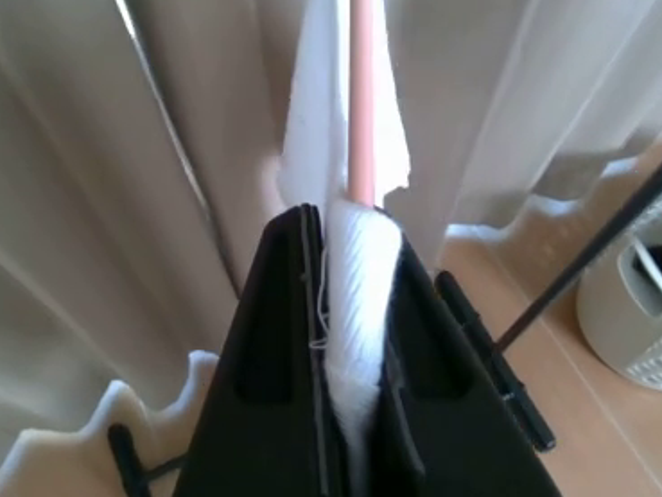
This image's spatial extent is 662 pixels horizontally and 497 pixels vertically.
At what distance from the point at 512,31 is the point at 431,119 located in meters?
0.184

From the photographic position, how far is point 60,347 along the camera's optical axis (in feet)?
2.915

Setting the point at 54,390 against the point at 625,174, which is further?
the point at 625,174

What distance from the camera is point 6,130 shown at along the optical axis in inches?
19.47

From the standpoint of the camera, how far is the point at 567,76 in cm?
90.0

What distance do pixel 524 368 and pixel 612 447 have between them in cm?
21.1

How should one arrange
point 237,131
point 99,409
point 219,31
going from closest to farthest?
point 219,31 < point 237,131 < point 99,409

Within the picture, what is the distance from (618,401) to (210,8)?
3.628 ft

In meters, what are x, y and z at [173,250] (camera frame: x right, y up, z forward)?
(-0.210, -0.002, 0.765)

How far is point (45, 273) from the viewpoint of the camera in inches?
25.75

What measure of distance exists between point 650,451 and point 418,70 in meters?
0.886

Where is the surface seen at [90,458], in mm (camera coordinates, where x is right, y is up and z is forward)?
(-493, -432, 1160)

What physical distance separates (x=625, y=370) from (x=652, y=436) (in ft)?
0.445

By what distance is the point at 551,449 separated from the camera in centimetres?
115.4

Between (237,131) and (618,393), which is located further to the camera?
(618,393)

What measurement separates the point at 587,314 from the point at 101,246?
37.15 inches

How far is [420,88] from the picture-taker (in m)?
0.784

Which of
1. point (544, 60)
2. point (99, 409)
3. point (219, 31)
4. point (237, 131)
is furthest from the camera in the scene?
point (99, 409)

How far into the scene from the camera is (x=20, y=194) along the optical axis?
55.5 centimetres

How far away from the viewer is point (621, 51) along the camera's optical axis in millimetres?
952

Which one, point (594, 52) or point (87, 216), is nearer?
point (87, 216)

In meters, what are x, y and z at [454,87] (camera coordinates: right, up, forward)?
(0.162, 0.212, 0.779)

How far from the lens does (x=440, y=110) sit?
32.37 inches
